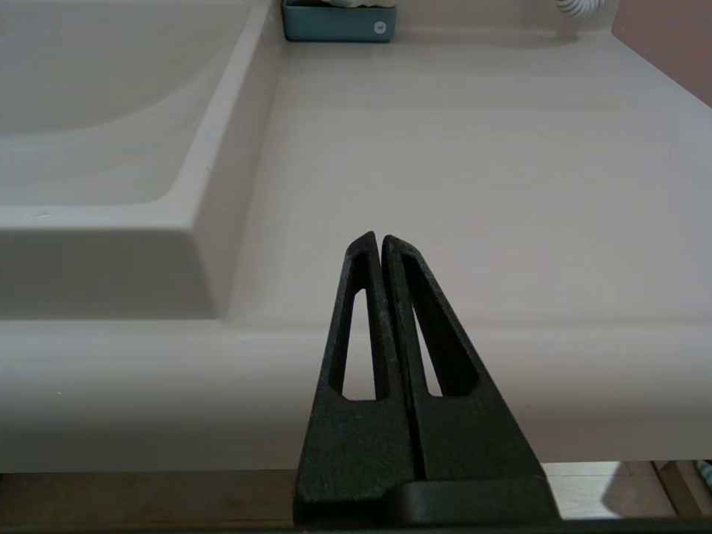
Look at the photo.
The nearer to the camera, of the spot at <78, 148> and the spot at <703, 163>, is the spot at <703, 163>.
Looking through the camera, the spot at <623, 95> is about 0.409 m away.
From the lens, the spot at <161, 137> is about 0.405 m away.
